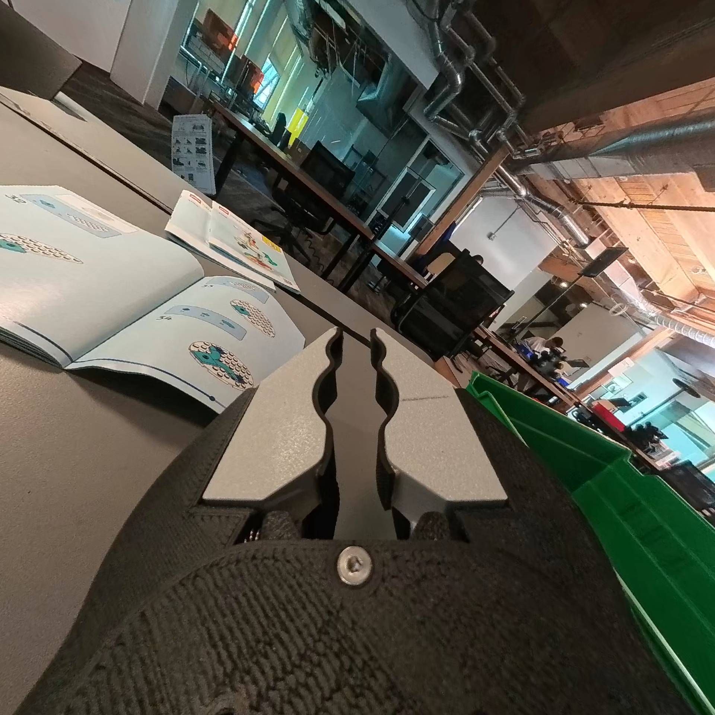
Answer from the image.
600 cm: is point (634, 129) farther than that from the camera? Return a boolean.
false
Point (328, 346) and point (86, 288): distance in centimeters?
17.1 cm
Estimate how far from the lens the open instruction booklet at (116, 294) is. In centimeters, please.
19.5 cm
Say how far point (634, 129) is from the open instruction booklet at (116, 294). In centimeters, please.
417.8 cm
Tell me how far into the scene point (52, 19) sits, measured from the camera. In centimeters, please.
289.8 cm
